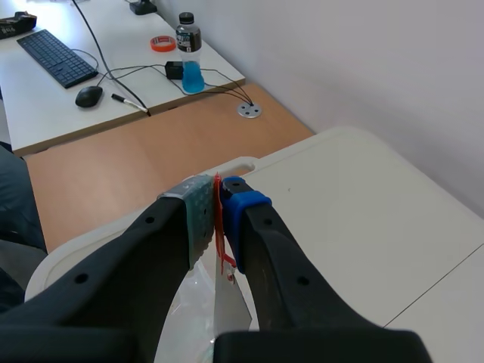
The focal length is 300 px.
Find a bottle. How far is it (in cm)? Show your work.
Pixel: (190, 53)
Endpoints: (179, 53), (200, 52)
Apparent size = sqrt((200 - 179)^2 + (53 - 52)^2) = 21 px
True size ≈ 5.8 cm
Depth = focal length * true size / apparent size = 300 * 5.8 / 21 = 82.9 cm
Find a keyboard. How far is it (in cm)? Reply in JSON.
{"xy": [56, 56], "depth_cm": 99.5}
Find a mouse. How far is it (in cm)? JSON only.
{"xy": [88, 95], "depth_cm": 85.0}
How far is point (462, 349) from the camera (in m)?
0.300
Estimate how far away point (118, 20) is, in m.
1.223
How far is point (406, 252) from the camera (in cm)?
36.9
